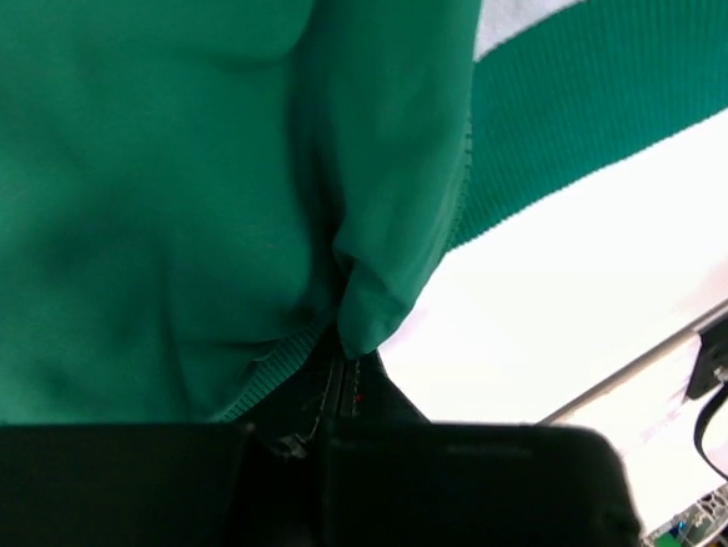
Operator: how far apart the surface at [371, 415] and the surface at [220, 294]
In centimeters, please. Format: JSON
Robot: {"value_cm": 6.4}
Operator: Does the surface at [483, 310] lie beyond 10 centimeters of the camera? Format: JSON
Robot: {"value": true}
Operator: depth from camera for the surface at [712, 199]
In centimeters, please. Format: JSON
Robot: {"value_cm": 20.7}
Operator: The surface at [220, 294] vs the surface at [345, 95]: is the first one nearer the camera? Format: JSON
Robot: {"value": false}
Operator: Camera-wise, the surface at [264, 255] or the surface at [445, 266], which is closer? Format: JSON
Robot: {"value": "surface at [264, 255]"}
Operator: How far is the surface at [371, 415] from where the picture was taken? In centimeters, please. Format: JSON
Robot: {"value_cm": 8.2}
